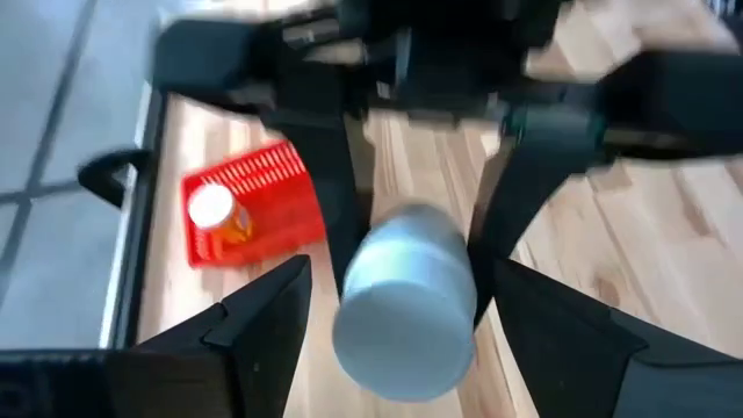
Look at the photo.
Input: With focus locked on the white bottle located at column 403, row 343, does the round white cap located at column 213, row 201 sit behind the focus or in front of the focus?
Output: behind the focus
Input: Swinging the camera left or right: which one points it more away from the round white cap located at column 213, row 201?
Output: right
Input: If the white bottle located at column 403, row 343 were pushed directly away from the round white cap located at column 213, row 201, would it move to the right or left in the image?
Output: right
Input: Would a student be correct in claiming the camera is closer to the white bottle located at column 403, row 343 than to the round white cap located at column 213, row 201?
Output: yes
